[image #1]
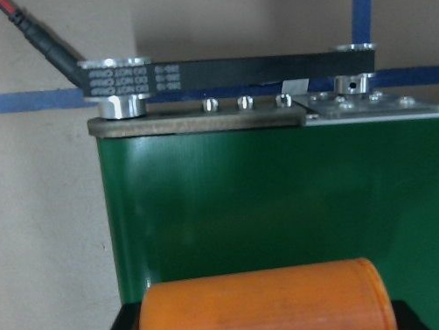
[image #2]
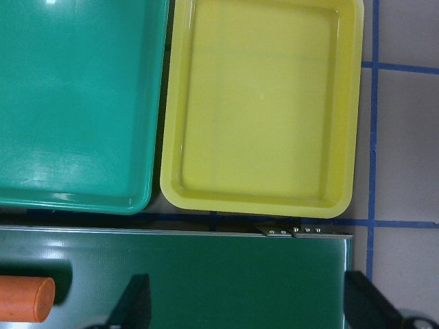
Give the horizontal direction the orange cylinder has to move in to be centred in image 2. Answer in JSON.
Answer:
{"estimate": "right"}
